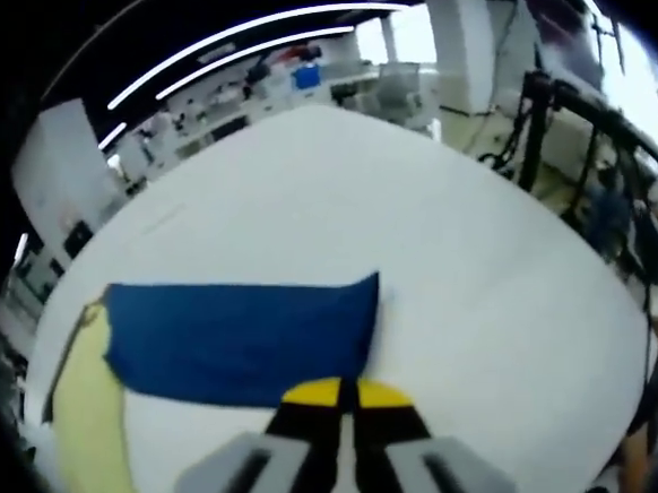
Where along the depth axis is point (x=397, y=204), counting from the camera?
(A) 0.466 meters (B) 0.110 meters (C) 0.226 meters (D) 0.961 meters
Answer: (C)
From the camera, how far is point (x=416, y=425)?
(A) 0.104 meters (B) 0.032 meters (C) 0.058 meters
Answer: (C)
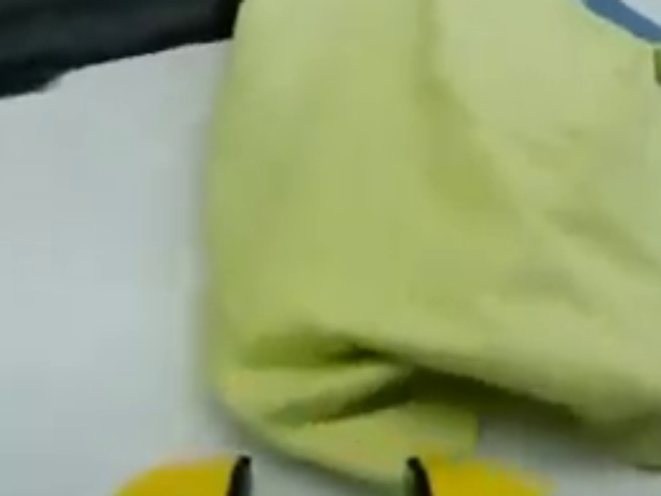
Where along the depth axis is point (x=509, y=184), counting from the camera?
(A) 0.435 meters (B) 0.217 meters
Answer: (B)
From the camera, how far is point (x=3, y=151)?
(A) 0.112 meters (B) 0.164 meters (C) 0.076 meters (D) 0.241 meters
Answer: (B)
